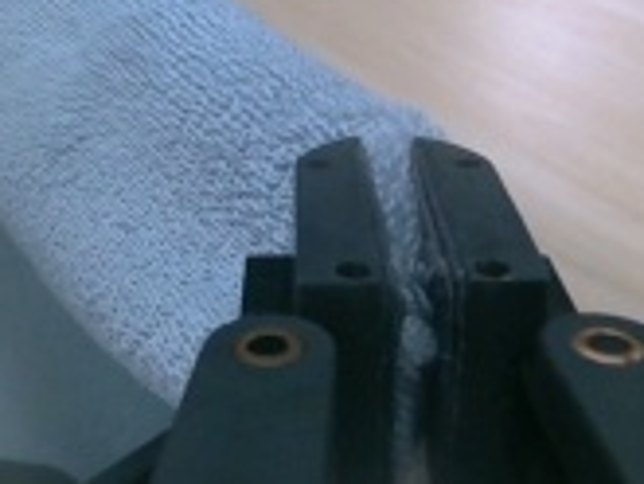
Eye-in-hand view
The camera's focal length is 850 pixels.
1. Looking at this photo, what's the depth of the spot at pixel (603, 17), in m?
Approximately 0.413 m.
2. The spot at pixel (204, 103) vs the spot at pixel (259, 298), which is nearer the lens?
The spot at pixel (259, 298).
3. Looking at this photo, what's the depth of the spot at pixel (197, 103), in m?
Approximately 0.135 m.
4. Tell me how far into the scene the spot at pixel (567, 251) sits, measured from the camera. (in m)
Approximately 0.321 m.
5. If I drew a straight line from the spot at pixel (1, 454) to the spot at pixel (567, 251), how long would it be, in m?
Approximately 0.216 m.
